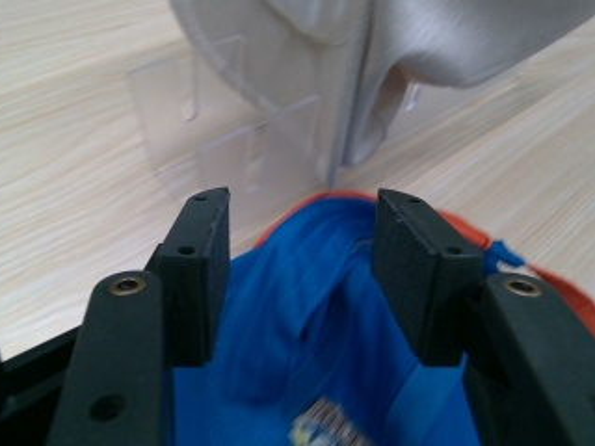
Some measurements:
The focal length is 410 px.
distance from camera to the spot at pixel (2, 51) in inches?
12.0 inches.
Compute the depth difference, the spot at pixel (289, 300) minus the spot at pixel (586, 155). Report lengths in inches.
-5.4 inches.
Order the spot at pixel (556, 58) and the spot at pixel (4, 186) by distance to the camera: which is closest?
The spot at pixel (4, 186).
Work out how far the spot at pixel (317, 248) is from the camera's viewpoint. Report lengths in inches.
6.5 inches.
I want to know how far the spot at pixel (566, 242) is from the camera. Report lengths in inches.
9.3 inches.
